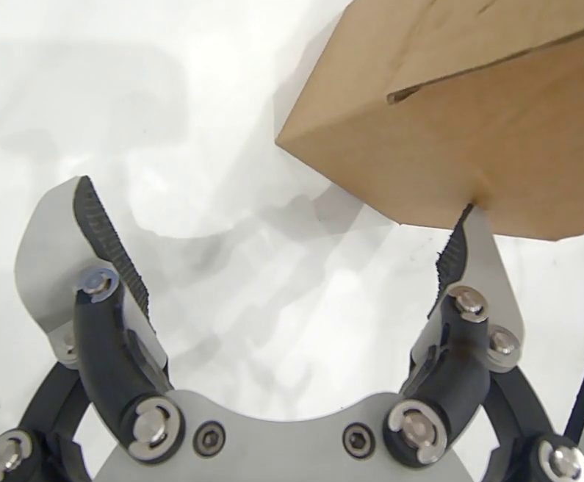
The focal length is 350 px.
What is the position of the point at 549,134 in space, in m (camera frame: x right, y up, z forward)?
(0.057, 0.023, 0.075)

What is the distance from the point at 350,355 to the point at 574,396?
228mm

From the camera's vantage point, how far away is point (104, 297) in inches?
2.96

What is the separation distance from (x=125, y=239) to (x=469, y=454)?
0.809ft

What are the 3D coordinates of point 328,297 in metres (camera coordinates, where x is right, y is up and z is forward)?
(0.018, -0.027, 0.177)

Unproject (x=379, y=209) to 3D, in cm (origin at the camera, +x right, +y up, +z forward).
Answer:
(4.4, 1.6, 17.7)

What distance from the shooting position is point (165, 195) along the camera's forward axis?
0.455ft

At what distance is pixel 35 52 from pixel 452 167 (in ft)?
0.482

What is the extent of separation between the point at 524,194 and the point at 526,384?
5.1cm

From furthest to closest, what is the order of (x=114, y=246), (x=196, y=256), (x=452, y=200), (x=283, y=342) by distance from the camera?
(x=283, y=342), (x=196, y=256), (x=452, y=200), (x=114, y=246)

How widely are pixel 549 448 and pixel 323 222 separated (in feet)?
0.380

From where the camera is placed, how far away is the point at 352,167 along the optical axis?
5.41 inches

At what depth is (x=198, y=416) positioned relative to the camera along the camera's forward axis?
65mm

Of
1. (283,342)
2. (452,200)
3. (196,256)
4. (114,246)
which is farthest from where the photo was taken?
(283,342)

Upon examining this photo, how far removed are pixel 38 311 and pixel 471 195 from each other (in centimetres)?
12.4

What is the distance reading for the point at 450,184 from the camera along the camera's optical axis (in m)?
0.113

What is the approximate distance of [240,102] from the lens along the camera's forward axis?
0.475ft

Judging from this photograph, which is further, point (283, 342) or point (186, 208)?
point (283, 342)

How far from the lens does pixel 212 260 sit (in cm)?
15.1

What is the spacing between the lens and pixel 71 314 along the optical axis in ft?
0.258

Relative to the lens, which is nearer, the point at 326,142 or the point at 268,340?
the point at 326,142

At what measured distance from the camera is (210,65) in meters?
0.137
